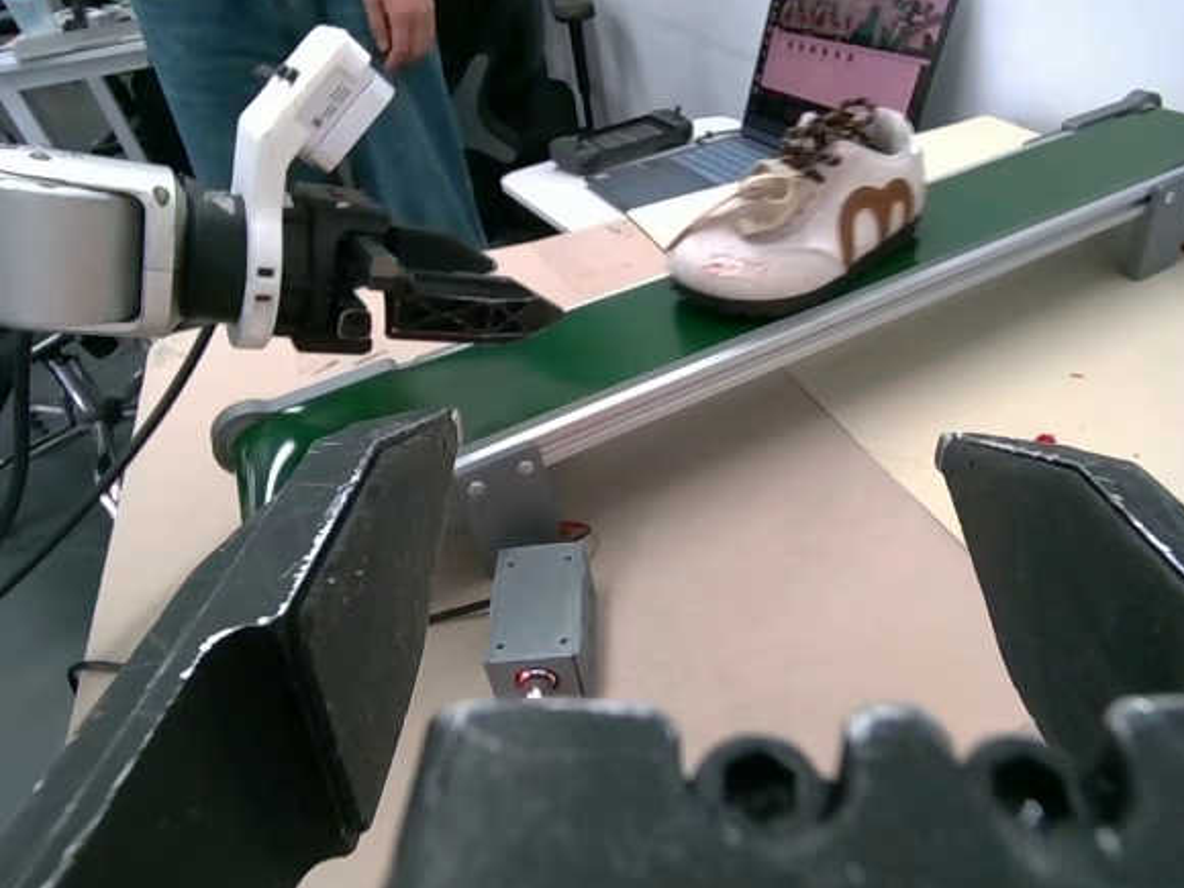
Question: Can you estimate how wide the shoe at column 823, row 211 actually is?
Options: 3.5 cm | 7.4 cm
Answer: 7.4 cm

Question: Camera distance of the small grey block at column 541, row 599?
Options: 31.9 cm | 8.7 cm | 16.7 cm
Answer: 31.9 cm

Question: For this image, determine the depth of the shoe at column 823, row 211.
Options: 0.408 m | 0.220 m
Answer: 0.408 m

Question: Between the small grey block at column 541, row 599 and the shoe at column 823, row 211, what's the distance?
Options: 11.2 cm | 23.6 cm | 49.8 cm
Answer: 23.6 cm

